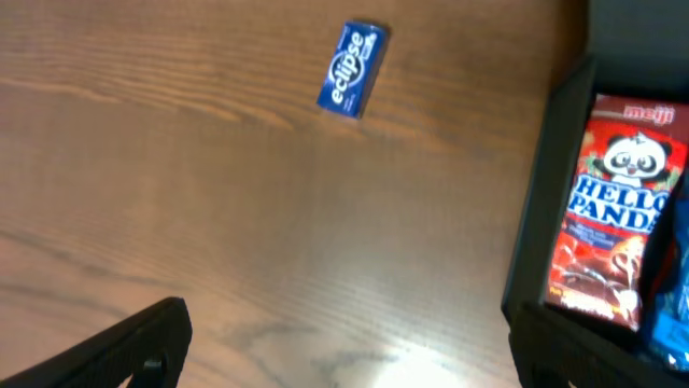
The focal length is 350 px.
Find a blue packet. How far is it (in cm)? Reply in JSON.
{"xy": [352, 70], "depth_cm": 29.6}
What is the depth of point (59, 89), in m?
0.418
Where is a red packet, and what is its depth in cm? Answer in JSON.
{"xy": [632, 154], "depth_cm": 20.9}
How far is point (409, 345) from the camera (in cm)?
30.1
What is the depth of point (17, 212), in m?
0.431
